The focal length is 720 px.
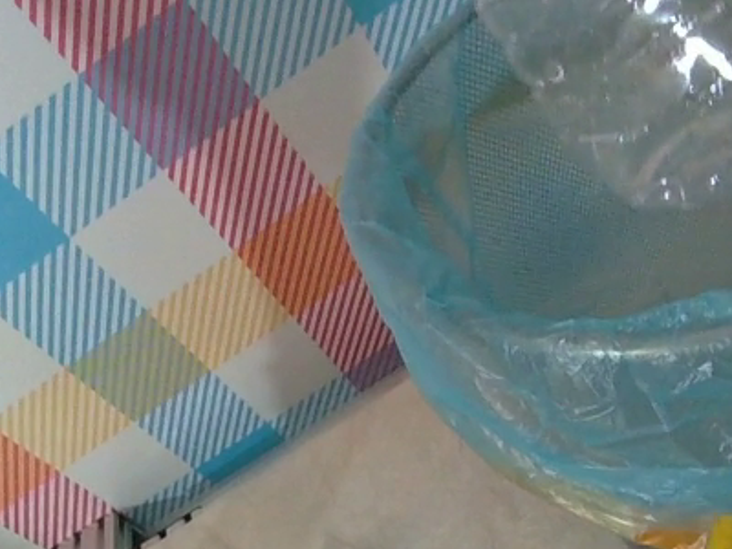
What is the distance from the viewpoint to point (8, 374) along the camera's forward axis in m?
0.568

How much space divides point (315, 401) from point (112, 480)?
20.6 centimetres

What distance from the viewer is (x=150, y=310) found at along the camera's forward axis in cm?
57.6

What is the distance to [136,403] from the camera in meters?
0.622

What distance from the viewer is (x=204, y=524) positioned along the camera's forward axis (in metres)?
0.613

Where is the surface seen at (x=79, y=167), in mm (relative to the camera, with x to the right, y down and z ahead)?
(-202, -76, 497)

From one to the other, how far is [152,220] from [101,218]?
0.037 m

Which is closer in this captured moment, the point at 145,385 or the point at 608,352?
the point at 608,352

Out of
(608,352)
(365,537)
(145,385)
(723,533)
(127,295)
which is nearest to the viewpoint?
(723,533)

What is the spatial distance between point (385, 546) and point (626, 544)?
0.166 meters

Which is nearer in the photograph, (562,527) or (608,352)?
(608,352)

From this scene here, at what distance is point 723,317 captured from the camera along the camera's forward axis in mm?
172

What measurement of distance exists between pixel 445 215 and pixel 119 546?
507 millimetres

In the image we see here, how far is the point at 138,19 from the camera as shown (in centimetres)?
45.8

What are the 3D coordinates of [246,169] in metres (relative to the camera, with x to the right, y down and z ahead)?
(-0.090, -0.079, 0.536)

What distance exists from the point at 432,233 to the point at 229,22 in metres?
0.257

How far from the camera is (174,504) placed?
0.705 meters

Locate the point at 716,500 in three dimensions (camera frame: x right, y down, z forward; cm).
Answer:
(9.5, 6.1, 19.8)

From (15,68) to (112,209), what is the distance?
11.6cm

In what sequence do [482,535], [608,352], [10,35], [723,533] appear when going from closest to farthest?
[723,533] → [608,352] → [10,35] → [482,535]

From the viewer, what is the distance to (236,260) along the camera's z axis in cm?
57.6

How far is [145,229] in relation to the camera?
53.7 cm

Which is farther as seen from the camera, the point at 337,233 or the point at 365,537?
the point at 337,233
